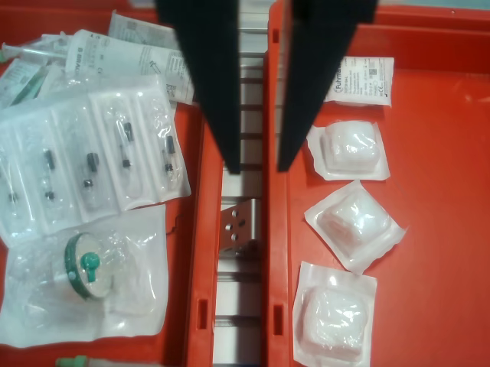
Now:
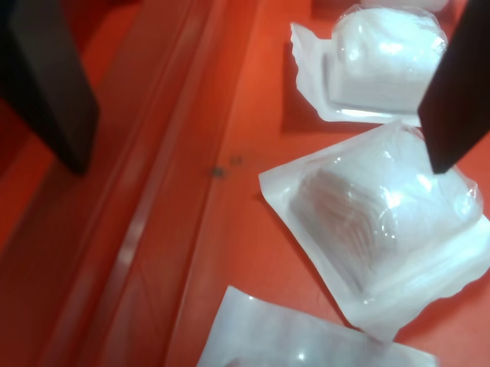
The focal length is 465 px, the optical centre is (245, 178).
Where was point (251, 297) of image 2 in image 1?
[311, 264]
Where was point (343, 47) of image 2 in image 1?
[332, 146]
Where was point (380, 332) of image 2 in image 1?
[357, 272]
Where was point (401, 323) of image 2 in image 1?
[364, 268]
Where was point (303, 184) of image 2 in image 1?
[323, 217]
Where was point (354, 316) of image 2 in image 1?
[347, 267]
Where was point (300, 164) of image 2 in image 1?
[319, 205]
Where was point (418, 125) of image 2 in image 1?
[366, 178]
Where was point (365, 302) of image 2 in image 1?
[350, 260]
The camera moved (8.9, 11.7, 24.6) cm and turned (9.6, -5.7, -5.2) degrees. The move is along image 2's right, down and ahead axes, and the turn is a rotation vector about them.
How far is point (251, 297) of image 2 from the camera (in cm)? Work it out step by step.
Match in image 1: (311, 264)
Lens distortion: small
Without the rotation = (311, 264) rotated by (-9.6, 5.7, 5.2) degrees = (351, 359)
Parallax in x = 351 − 251 = 100 px
Pixels from centre = 351 − 245 = 106 px
Depth = (focal length × move right − pixels from centre × move ahead) / parallax = (465 × 8.9 − 106 × 24.6) / 100 = (4138.5 − 2607.6) / 100 = 1530.9 / 100 = 15.3 cm
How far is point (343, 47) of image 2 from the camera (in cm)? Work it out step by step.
Match in image 1: (332, 146)
Lens distortion: small
Without the rotation = (332, 146) rotated by (-9.6, 5.7, 5.2) degrees = (380, 235)
Parallax in y = 235 − 47 = 188 px
Pixels from centre = 235 − 178 = 57 px
Depth = (focal length × move down − pixels from centre × move ahead) / parallax = (465 × 11.7 − 57 × 24.6) / 188 = (5440.5 − 1402.2) / 188 = 4038.3 / 188 = 21.5 cm
